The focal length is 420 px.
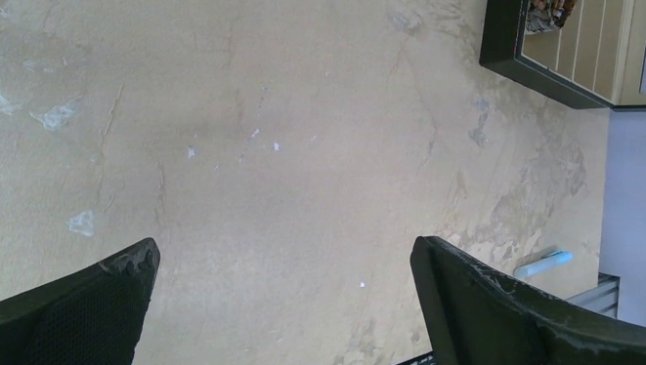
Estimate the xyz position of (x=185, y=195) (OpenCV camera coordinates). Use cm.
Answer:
(-10.1, 1.0, 30.5)

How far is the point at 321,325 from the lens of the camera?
38.8 cm

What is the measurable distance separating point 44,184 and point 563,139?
2.095ft

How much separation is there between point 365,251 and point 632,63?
1.638 ft

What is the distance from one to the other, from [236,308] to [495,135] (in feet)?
1.214

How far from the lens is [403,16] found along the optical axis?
41.3 cm

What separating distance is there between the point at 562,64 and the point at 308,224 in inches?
14.66

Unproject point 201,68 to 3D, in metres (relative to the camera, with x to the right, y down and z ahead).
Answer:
(-0.089, -0.083, 0.304)

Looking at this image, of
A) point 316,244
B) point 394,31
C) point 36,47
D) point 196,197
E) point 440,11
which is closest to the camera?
point 36,47

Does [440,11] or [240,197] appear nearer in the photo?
[240,197]

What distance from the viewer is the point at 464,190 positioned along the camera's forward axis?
491 millimetres

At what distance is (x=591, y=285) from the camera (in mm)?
708

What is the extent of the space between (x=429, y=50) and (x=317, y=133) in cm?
16.6

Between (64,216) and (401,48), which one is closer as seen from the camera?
(64,216)

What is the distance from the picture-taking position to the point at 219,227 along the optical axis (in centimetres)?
32.2

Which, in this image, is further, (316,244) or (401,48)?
(401,48)

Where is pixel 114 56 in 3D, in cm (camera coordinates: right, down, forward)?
(-13.7, -8.3, 27.0)

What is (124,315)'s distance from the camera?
120 mm

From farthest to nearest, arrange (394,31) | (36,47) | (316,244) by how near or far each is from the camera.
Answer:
(394,31) > (316,244) > (36,47)

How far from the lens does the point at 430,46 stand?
1.438 feet

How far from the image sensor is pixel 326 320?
39.1cm

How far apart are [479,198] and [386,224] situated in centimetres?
15.2

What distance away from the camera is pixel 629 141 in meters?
0.710
